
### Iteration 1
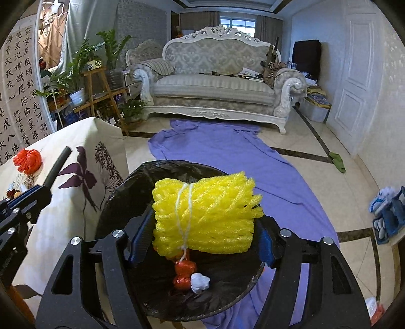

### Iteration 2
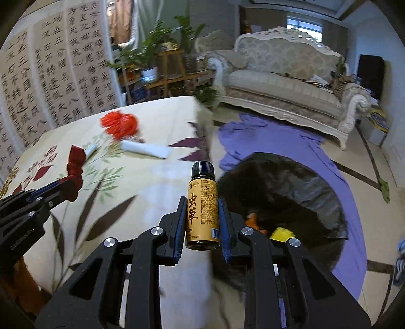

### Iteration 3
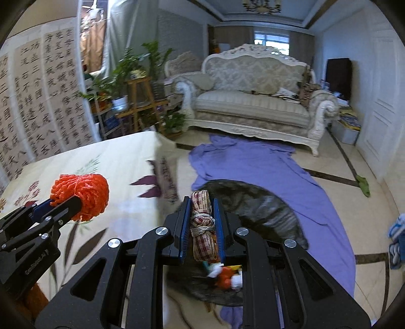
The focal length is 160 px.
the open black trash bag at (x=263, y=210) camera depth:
0.32 m
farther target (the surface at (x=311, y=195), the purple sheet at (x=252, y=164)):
The purple sheet at (x=252, y=164)
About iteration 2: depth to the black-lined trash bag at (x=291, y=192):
0.29 m
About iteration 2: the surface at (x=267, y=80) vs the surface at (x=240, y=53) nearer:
The surface at (x=267, y=80)
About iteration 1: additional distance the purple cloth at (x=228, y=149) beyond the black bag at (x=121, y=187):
1.01 m
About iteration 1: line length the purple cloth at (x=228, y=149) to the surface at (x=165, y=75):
1.18 m
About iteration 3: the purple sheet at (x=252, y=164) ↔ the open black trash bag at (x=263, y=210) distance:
1.04 m
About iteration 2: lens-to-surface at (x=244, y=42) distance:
1.67 m
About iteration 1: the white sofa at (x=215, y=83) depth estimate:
1.36 m
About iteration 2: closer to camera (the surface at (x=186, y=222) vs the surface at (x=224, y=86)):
The surface at (x=186, y=222)
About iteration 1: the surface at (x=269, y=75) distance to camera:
1.38 m
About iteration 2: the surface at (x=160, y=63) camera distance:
1.20 m
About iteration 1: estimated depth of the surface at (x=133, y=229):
0.08 m
